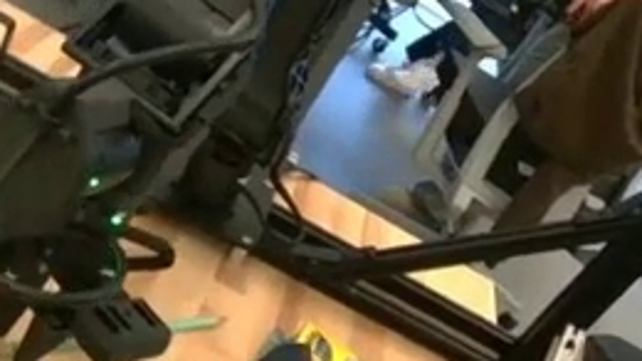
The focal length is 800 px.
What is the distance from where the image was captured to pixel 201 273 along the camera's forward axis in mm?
728

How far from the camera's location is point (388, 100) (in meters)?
3.415

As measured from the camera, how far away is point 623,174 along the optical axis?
6.210ft

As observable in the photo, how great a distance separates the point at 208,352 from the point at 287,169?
0.329 metres

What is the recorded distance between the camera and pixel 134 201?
18.15 inches

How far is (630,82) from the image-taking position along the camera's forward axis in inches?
70.93

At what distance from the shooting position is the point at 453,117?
7.365 ft

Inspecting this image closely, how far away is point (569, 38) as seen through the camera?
76.25 inches

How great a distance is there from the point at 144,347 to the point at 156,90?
0.517 ft

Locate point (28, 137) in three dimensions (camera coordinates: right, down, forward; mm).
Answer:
(-144, -21, 408)

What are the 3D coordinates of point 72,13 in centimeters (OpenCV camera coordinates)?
(-78.5, -52.5, 263.8)

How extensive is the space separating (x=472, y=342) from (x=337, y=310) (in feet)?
0.525

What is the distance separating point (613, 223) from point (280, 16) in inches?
13.91

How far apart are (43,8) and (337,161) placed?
3.426 ft

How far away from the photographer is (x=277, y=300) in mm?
753

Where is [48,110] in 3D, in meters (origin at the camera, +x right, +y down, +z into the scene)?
(-0.134, -0.034, 0.409)

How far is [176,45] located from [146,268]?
11.17 inches

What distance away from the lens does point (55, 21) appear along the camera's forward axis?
2564 mm

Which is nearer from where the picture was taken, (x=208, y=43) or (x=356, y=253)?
(x=208, y=43)
